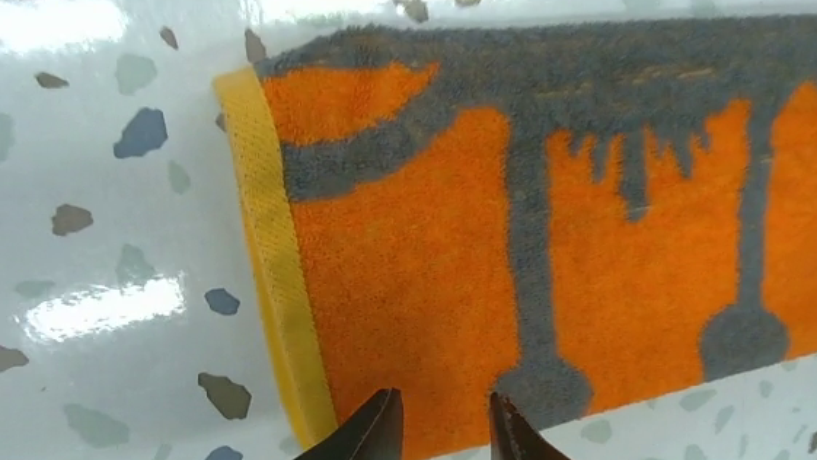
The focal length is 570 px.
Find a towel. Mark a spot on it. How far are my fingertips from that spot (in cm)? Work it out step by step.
Where the fingertips would meet: pixel (443, 402), depth ≈ 14.8 cm
Towel: pixel (580, 220), depth ≈ 17.5 cm
Forward = object depth - fingertip depth = 17.5 - 14.8 = 2.7 cm
Right of the fingertips ≈ 4.1 cm
Down from the fingertips ≈ -5.2 cm
Straight-line distance = √(forward² + right² + down²) = √(2.7² + 4.1² + (-5.2)²) = 7.2 cm
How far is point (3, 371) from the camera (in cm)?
15.4
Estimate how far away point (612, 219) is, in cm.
17.8
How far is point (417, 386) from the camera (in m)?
0.18
